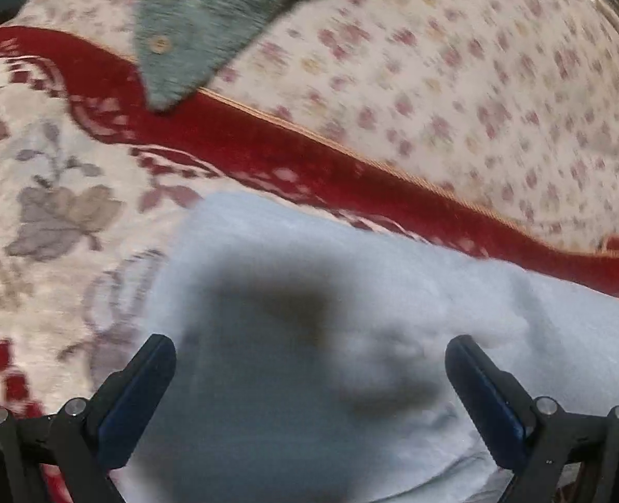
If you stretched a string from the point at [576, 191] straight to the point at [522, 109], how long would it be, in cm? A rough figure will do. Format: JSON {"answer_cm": 21}
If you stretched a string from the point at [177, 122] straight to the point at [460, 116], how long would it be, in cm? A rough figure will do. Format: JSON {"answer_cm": 40}
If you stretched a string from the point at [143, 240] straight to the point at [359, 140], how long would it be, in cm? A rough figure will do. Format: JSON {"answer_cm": 30}
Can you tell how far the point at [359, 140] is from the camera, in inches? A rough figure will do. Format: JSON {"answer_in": 16}
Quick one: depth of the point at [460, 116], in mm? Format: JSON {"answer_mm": 400}
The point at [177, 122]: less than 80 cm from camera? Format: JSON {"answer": true}
